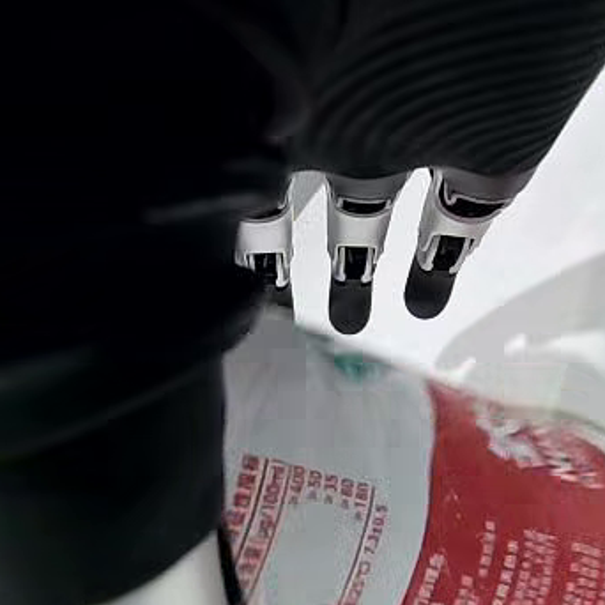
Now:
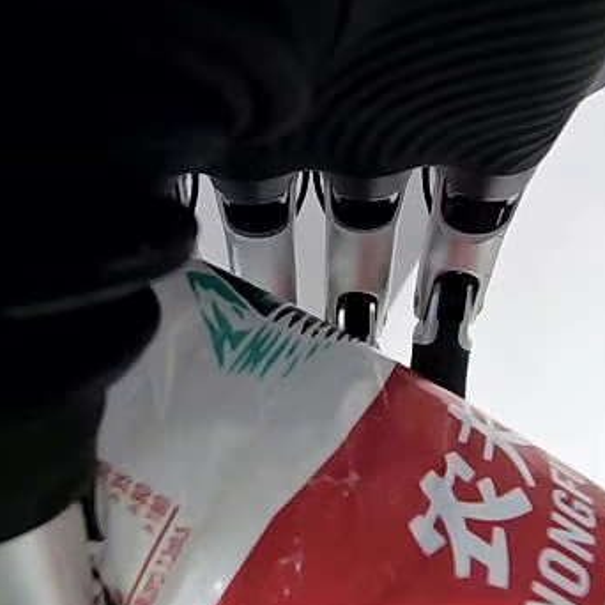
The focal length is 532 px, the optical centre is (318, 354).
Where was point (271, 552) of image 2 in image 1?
moved
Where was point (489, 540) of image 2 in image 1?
moved
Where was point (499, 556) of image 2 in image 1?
moved
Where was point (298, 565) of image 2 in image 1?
moved
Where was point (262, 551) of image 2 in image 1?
moved
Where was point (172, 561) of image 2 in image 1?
moved
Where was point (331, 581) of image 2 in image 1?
moved
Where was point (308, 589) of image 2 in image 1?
moved
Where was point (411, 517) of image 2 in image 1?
moved
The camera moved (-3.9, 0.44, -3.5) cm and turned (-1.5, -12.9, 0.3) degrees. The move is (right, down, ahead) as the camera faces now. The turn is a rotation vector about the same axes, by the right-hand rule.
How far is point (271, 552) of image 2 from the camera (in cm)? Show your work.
Match in image 1: it moved, so can't triangulate
Depth ≈ 7.5 cm
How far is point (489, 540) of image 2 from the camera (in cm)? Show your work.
Match in image 1: it moved, so can't triangulate
Depth ≈ 7.7 cm
